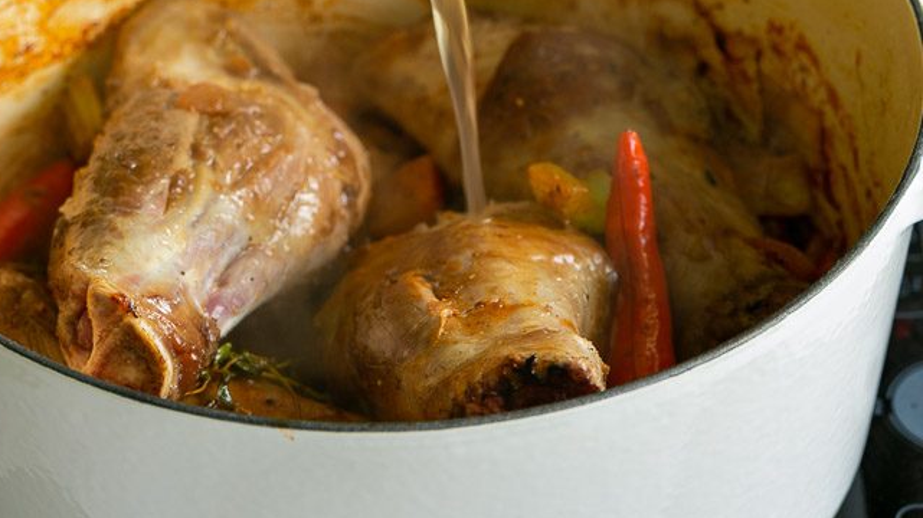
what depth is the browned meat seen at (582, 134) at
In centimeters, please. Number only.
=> 64.3
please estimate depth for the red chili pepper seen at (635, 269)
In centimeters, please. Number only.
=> 60.2
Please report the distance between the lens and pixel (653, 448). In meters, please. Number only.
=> 0.477
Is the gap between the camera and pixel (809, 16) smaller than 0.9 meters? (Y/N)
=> Y
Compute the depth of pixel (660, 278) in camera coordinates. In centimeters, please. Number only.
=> 60.2
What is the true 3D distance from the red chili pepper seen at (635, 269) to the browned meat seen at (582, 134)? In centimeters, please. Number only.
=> 5.1
